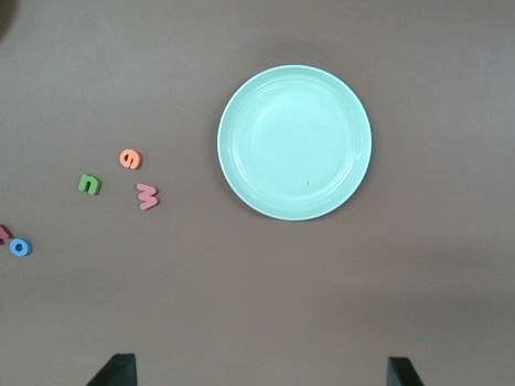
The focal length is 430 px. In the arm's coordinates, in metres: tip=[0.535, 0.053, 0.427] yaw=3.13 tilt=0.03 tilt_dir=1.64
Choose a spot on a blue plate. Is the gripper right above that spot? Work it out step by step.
Blue plate: pixel (294, 137)
Where the gripper would land: (282, 210)
Error right in the image ≈ 0.019 m
Error up in the image ≈ 0.097 m
Image right, in the arm's axes = (cos(yaw), sin(yaw)) = (cos(3.13), sin(3.13)) = (-1.000, 0.012)
Image up, in the arm's axes = (-sin(yaw), cos(yaw)) = (-0.012, -1.000)
Move = error right × image right + error up × image up = 0.019 × (-1.000, 0.012) + 0.097 × (-0.012, -1.000) = (-0.020, -0.097) m
Goal = tip + move = (0.535, 0.053) + (-0.020, -0.097) = (0.515, -0.044) m
Length of the move = √((-0.020)² + (-0.097)²) = 0.099 m
Lined up (within 0.02 m)? 0.099 ≥ 0.02, so no
